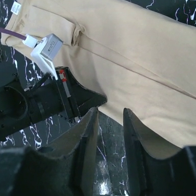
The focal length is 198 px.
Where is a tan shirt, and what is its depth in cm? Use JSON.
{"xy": [150, 64], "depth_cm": 37.9}
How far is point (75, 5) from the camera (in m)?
0.460
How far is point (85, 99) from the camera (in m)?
0.384
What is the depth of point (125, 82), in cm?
40.5
